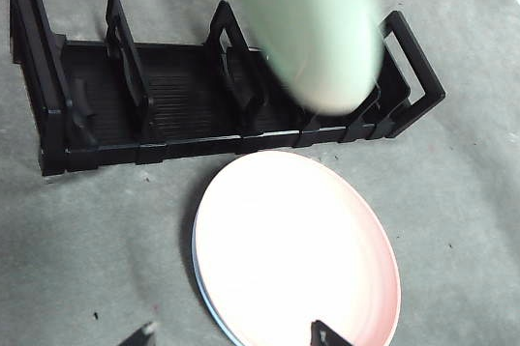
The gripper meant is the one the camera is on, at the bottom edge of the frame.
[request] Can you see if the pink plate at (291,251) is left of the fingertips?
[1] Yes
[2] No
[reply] 2
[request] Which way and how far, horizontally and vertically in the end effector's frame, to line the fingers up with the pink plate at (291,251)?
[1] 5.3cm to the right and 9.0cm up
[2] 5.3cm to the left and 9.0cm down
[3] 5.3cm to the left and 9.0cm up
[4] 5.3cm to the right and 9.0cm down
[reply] 4
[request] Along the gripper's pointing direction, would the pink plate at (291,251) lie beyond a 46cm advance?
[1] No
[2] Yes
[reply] 1
